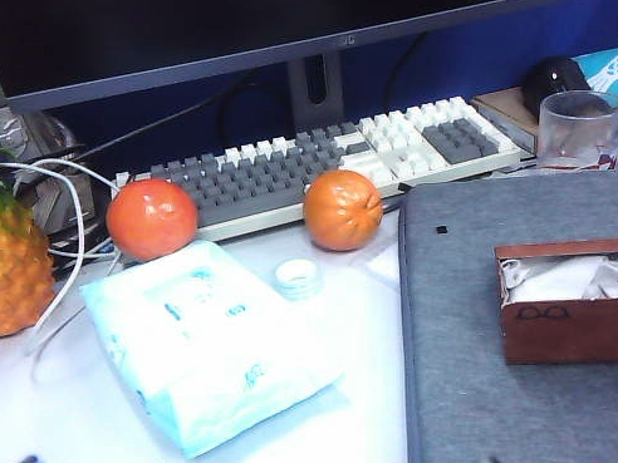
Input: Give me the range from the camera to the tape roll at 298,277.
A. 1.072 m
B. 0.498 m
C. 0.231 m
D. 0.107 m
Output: B
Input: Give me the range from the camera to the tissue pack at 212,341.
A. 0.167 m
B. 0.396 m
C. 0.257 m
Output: B
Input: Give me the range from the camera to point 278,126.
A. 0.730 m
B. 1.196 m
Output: A
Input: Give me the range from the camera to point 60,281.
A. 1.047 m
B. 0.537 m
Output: B
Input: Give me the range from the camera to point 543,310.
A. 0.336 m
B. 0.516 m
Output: A
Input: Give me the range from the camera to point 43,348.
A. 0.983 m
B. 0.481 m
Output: B
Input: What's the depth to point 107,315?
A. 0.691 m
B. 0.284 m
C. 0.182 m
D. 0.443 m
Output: D
